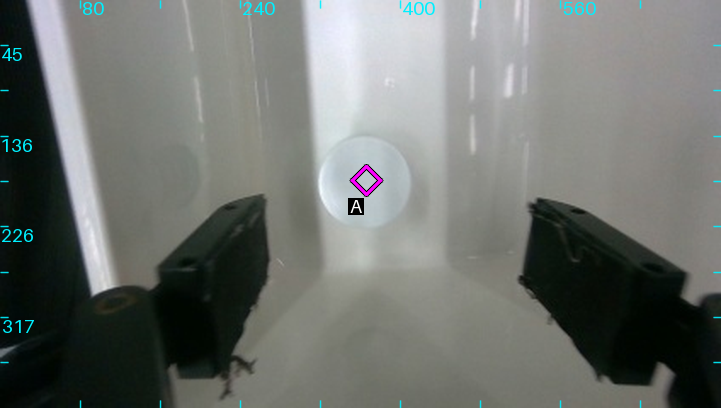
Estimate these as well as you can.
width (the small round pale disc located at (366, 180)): 5.4 cm.
